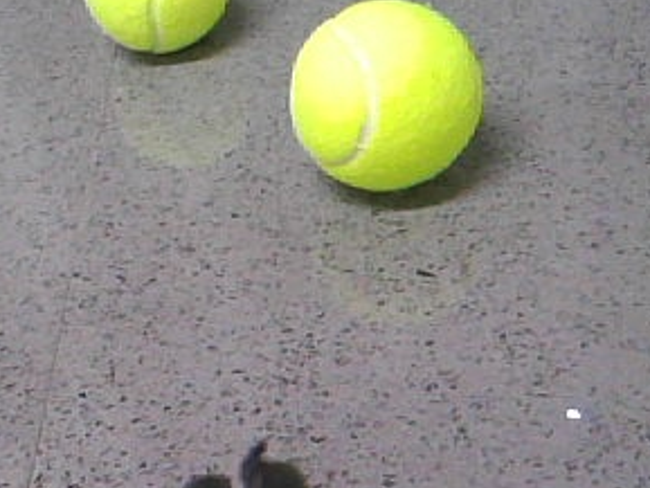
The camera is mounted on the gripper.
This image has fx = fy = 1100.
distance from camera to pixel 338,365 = 34cm
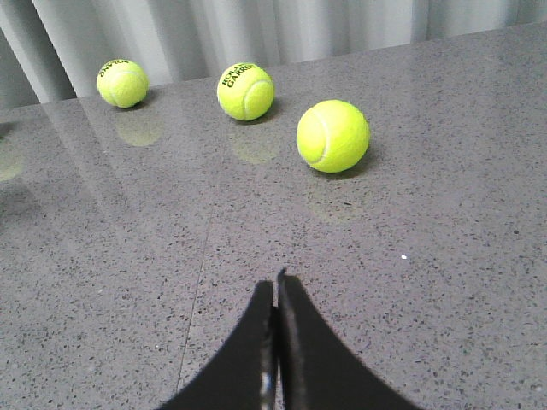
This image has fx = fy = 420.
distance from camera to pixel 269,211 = 37cm
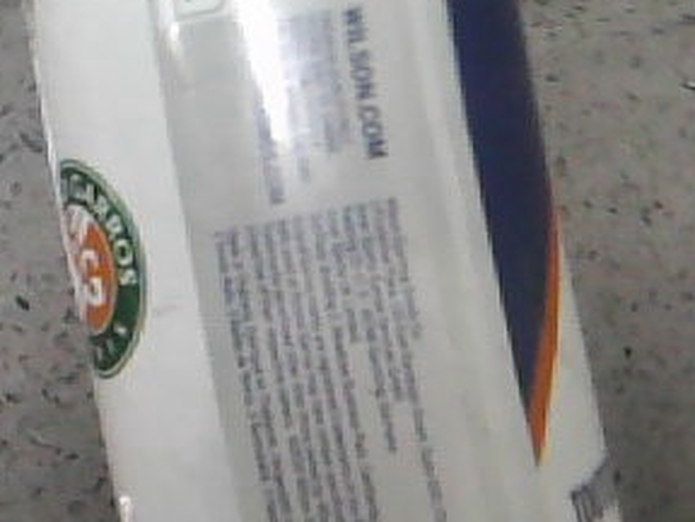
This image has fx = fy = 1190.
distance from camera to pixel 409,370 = 11cm
